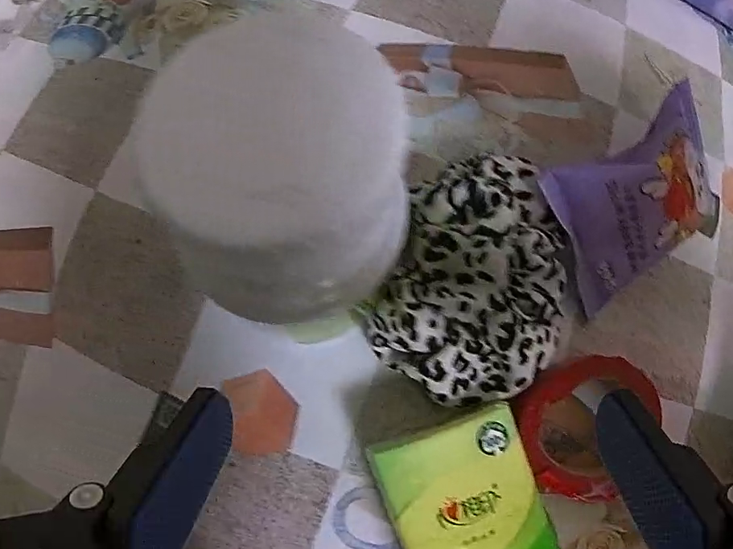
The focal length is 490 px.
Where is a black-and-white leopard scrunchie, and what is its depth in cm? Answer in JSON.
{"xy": [478, 287], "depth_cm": 15.0}
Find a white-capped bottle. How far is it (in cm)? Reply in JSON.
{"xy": [273, 165], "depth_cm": 7.7}
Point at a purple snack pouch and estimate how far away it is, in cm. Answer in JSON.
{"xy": [641, 198], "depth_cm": 15.9}
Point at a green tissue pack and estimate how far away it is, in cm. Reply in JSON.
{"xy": [460, 511], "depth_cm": 13.7}
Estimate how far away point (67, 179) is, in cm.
17.2
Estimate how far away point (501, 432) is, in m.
0.147
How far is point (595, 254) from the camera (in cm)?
17.1
